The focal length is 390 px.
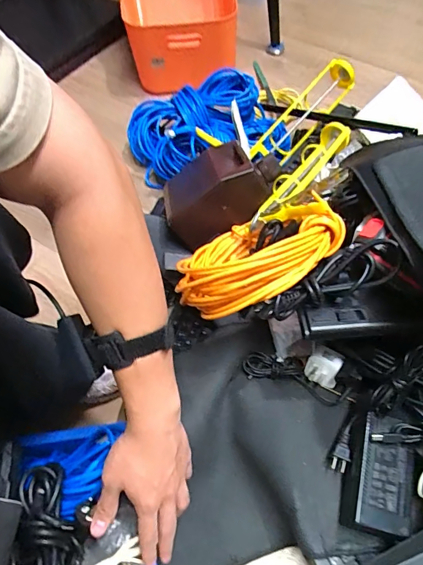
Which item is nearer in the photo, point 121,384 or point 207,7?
point 121,384

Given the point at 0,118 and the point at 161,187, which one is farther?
the point at 161,187

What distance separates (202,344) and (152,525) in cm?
26.1

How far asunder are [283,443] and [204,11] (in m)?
1.113

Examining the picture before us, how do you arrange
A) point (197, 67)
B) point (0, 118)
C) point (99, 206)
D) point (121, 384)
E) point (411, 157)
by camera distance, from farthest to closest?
1. point (197, 67)
2. point (411, 157)
3. point (121, 384)
4. point (99, 206)
5. point (0, 118)

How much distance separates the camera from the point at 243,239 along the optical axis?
25.34 inches

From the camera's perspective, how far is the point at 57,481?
438mm

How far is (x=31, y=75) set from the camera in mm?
293

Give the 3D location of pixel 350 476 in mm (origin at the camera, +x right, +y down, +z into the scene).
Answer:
(174, 243, 452)

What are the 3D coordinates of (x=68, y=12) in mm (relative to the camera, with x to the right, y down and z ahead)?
(-405, -758, 1291)

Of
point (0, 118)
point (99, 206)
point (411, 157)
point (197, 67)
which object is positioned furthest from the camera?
point (197, 67)

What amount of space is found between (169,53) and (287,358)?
0.807 metres

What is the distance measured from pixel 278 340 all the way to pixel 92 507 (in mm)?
335

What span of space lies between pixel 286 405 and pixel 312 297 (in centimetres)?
16.8

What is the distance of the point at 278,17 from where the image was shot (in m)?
1.081

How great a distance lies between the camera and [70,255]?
0.346 meters

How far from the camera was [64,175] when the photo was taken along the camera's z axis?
0.314 m

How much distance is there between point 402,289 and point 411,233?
3.47 inches

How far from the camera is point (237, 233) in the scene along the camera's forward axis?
649mm

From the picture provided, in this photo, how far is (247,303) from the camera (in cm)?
46.7

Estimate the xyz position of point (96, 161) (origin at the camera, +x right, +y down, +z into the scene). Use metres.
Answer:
(-0.087, -0.089, 0.327)

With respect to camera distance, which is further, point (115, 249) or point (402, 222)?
point (402, 222)

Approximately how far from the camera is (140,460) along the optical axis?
1.268 ft
